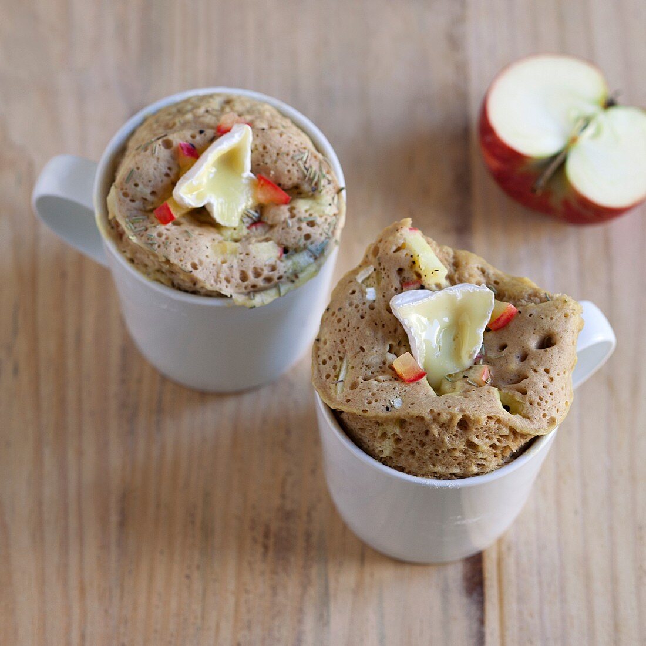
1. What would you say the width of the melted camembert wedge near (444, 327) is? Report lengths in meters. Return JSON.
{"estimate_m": 0.031}
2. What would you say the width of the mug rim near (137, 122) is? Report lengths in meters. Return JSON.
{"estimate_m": 0.083}
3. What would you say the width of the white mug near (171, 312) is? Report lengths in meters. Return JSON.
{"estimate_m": 0.100}
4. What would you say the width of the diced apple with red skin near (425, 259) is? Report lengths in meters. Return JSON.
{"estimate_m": 0.008}
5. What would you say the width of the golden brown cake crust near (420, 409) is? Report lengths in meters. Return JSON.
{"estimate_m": 0.081}
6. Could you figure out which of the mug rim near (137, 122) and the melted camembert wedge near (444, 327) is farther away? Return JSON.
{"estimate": "mug rim"}
